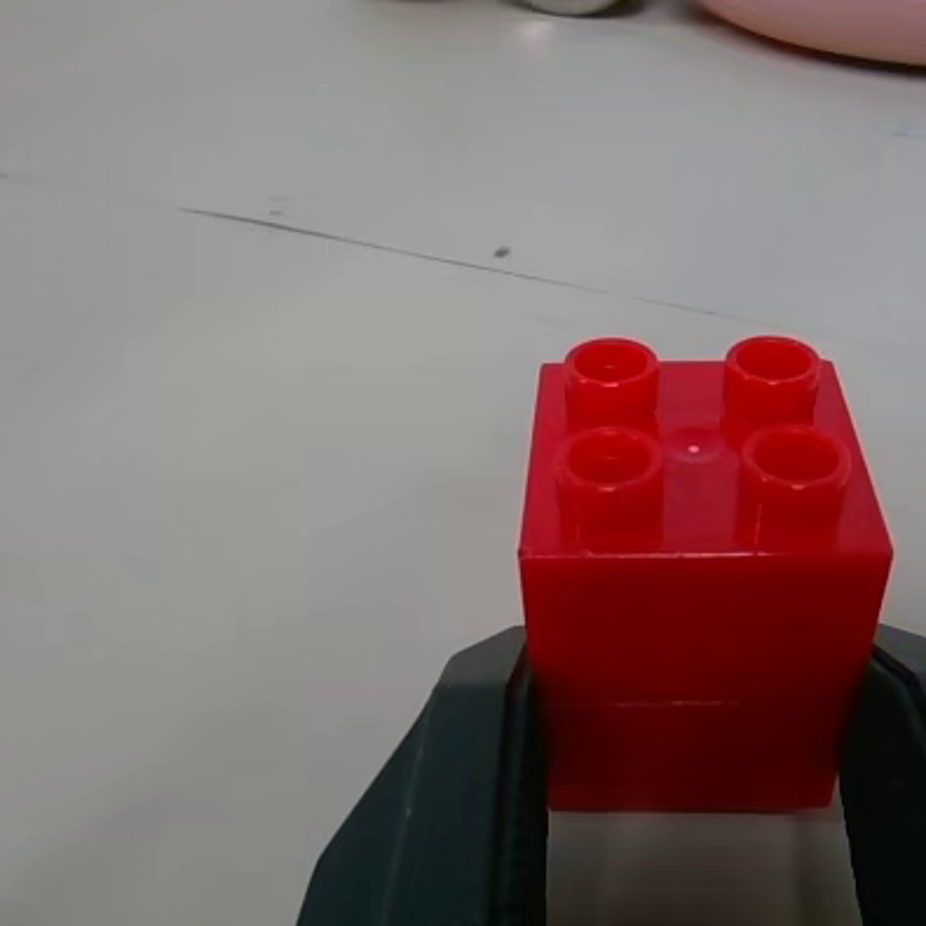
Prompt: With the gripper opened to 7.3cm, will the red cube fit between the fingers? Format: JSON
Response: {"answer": true}

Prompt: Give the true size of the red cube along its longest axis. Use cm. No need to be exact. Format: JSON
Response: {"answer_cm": 5}

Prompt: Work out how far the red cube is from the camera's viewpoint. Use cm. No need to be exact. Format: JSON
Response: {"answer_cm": 8}

